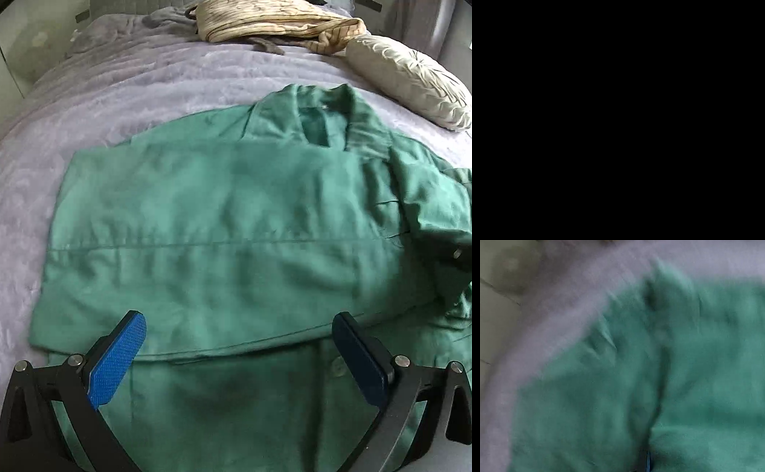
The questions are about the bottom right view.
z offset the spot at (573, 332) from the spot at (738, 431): 27.5 cm.
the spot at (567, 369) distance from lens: 30.3 cm.
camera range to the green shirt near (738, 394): 12.0 cm.
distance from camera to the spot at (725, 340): 15.4 cm.
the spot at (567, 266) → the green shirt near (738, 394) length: 89.0 cm.
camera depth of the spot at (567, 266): 82.7 cm.
